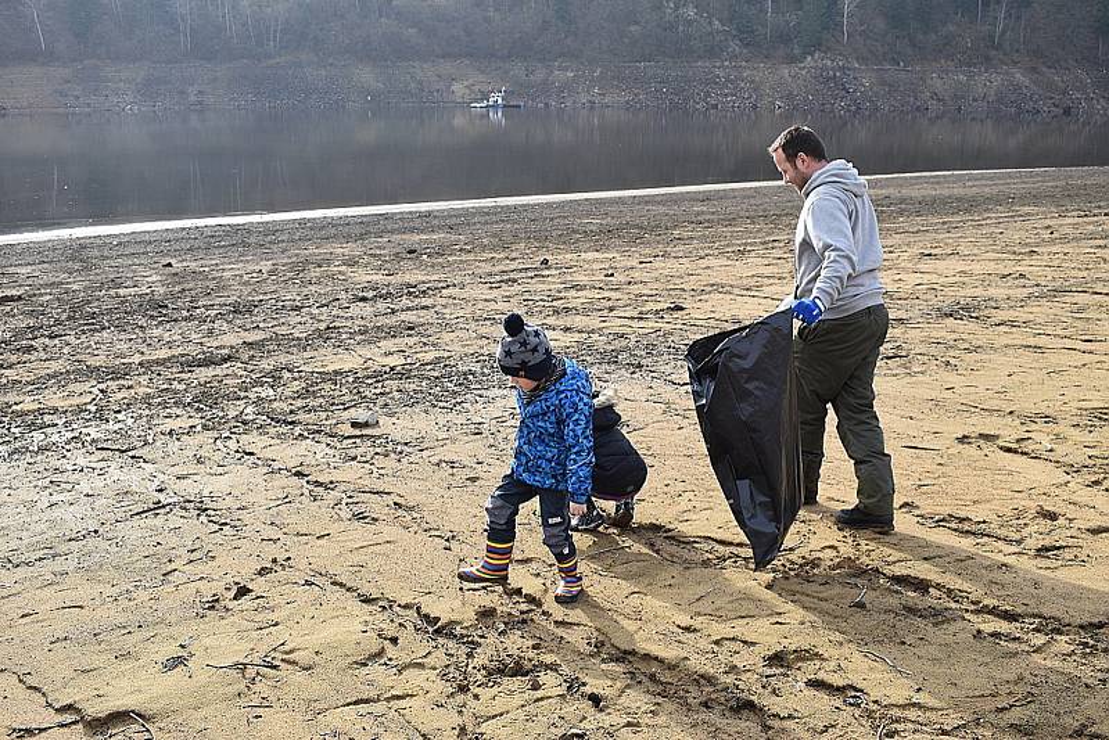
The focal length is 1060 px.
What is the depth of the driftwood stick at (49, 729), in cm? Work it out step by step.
Endpoints: (8, 729), (81, 729)
Actual size ≈ 23.5 cm
Size in pixels = 81 − 8 = 73 px
Distance from the camera = focal length × actual size / size in pixels = 1060 × 23.5 / 73 = 341.2 cm
